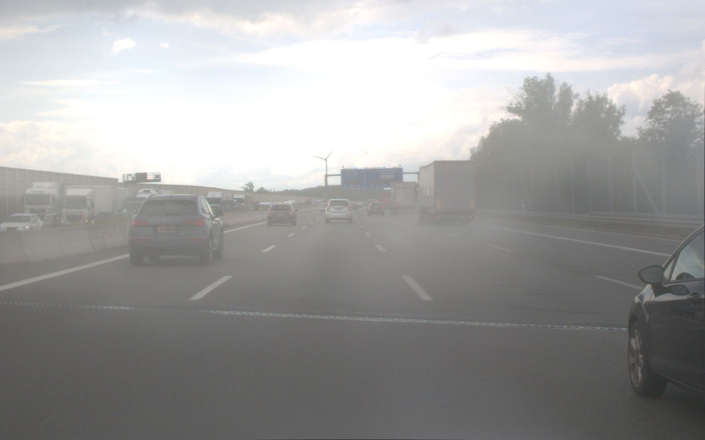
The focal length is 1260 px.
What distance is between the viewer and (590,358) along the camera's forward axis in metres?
12.4

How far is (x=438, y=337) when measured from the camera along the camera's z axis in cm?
1405

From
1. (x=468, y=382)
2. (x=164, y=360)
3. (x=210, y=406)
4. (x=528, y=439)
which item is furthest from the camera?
(x=164, y=360)

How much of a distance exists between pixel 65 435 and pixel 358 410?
2159mm

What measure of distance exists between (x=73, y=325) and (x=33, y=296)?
5109mm

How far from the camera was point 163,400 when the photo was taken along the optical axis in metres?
9.63

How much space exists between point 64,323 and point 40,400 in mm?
6130

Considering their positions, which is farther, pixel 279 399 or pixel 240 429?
pixel 279 399

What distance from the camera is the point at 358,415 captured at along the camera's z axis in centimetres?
897

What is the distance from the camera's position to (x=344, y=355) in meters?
12.5

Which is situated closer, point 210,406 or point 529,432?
point 529,432

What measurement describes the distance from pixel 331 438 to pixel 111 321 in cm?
830

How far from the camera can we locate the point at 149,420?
28.9 feet

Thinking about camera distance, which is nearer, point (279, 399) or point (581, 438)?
point (581, 438)

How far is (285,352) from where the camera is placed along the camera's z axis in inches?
492

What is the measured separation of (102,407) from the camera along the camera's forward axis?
9381 millimetres

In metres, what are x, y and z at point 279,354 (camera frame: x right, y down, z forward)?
(-0.69, 1.37, 12.49)

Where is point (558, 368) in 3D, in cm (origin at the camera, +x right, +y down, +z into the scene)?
(190, 138, 1145)

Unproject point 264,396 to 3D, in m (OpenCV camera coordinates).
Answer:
(-0.67, 1.41, 9.86)

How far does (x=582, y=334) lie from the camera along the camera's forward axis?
47.7 ft

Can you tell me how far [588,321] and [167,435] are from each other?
28.8 feet

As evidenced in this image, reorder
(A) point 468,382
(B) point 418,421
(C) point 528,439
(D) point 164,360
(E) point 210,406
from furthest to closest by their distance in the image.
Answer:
(D) point 164,360 → (A) point 468,382 → (E) point 210,406 → (B) point 418,421 → (C) point 528,439

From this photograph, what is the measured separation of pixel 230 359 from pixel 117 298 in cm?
780
